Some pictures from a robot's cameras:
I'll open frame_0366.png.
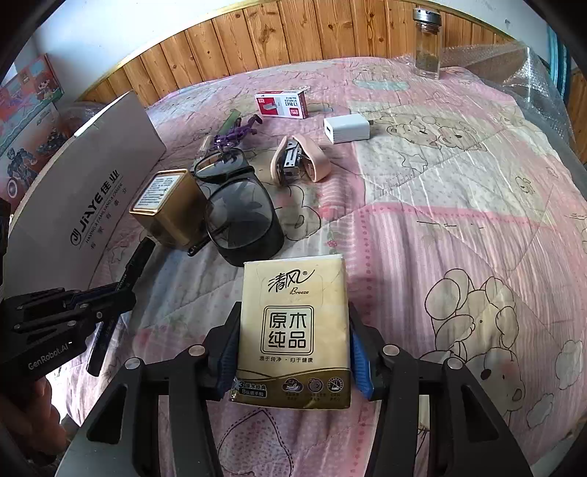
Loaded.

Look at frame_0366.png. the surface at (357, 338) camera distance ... 9 centimetres
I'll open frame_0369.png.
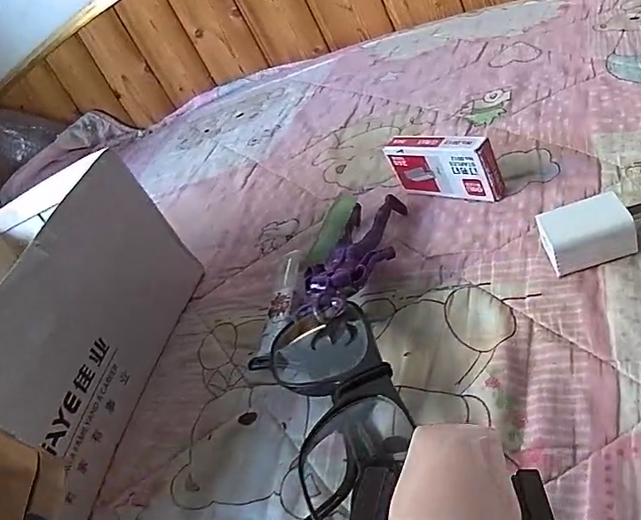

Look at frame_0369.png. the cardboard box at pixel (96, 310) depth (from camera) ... 32 centimetres
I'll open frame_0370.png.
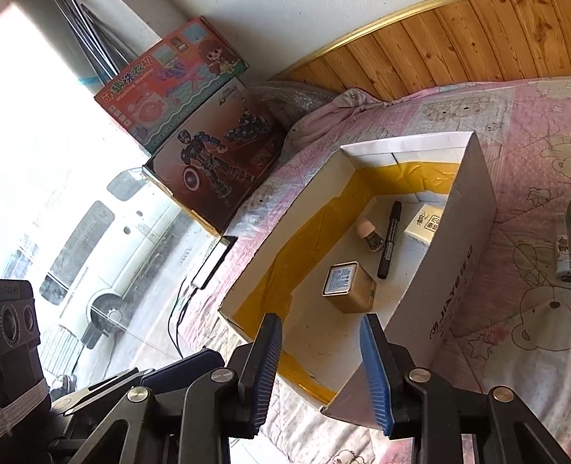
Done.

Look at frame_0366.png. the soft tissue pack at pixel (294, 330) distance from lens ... 9 centimetres
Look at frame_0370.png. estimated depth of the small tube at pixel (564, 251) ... 19 centimetres
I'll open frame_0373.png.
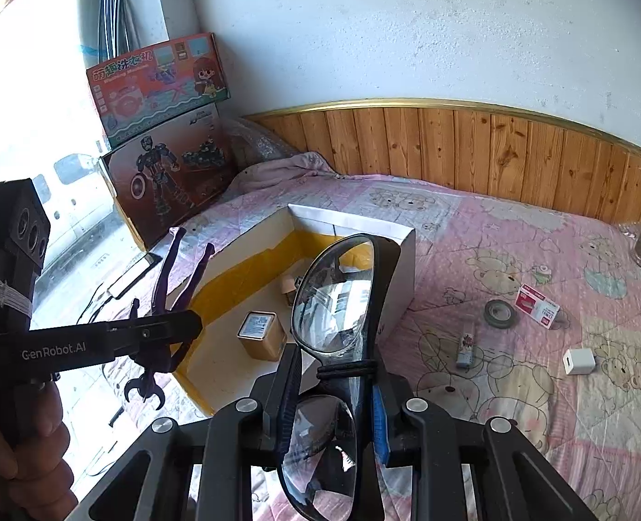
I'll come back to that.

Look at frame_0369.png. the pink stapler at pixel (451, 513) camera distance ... 8 centimetres
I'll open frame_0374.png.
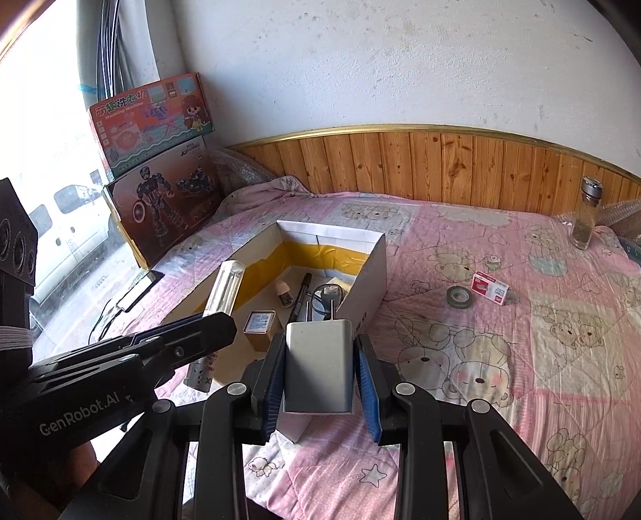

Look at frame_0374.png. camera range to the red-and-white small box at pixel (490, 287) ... 36 centimetres
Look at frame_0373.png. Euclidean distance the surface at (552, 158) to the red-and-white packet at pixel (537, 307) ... 41 centimetres
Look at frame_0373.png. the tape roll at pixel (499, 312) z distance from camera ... 33 centimetres
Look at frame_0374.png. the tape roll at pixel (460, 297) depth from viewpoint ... 39 centimetres
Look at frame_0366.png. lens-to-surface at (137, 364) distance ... 6 centimetres
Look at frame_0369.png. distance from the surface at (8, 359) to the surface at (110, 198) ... 12 centimetres
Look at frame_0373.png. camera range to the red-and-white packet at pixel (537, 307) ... 30 centimetres
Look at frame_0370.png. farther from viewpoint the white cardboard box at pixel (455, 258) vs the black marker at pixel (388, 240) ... the black marker
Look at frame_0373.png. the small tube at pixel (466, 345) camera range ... 31 centimetres
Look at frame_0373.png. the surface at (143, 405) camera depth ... 32 centimetres
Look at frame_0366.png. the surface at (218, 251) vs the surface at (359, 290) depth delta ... 2 centimetres
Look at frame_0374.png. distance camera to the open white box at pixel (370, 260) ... 35 centimetres
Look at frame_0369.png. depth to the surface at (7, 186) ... 86 centimetres
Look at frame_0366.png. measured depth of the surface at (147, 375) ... 6 centimetres
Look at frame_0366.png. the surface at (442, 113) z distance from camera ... 23 centimetres
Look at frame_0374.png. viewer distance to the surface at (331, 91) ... 65 centimetres
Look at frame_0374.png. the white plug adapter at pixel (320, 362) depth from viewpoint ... 10 centimetres
